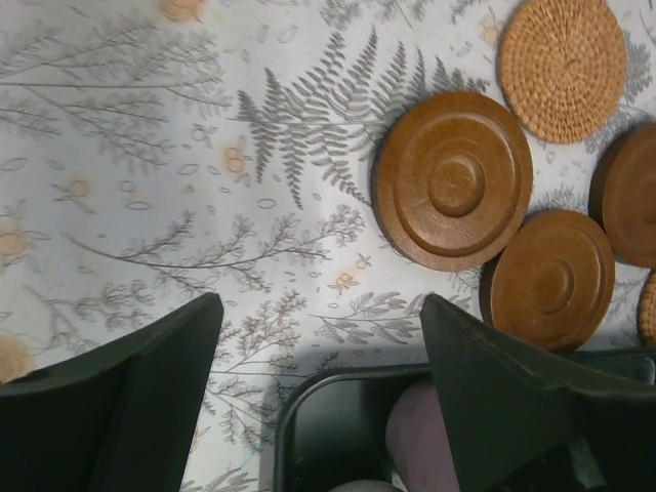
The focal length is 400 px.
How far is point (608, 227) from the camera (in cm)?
28.3
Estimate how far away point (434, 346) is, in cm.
12.5
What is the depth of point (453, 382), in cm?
10.7
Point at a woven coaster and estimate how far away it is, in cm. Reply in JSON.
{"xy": [564, 50], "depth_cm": 25.6}
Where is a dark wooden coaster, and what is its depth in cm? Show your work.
Position in the image: (622, 190)
Endpoints: (622, 138), (622, 259)
Apparent size = 259 - 138 = 121 px
Physical size ~ 8.8 cm
Distance from the camera = focal length * physical size / apparent size = 400 * 8.8 / 121 = 29.1 cm
